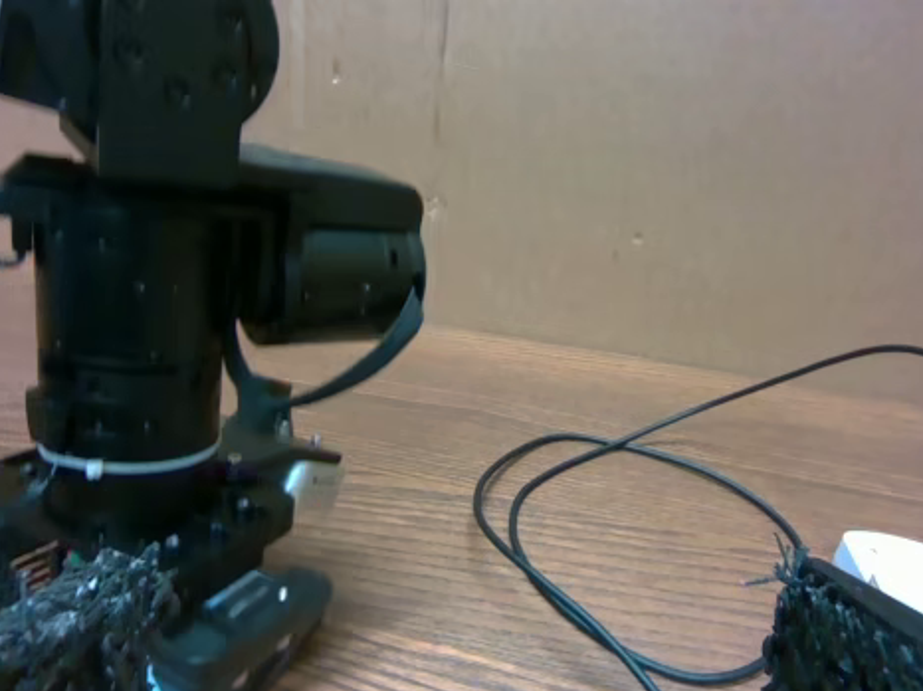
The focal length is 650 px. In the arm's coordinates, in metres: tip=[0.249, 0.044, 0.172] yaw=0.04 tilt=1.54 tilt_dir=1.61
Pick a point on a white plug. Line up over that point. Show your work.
White plug: at (878, 557)
Spot straight below the gripper: below the image
Gap right in the image ≈ 0.234 m
Gap up in the image ≈ 0.195 m
Image right, in the arm's axes = (cos(yaw), sin(yaw)) = (cos(0.04), sin(0.04)) = (0.999, 0.040)
Image up, in the arm's axes = (-sin(yaw), cos(yaw)) = (-0.040, 0.999)
Move = gap right × image right + gap up × image up = 0.234 × (0.999, 0.040) + 0.195 × (-0.040, 0.999) = (0.226, 0.204) m
Goal = tip + move = (0.249, 0.044) + (0.226, 0.204) = (0.475, 0.248) m
Distance to move = √(0.226² + 0.204²) = 0.304 m
Already lined up (within 0.02 m)? 0.304 ≥ 0.02, so no
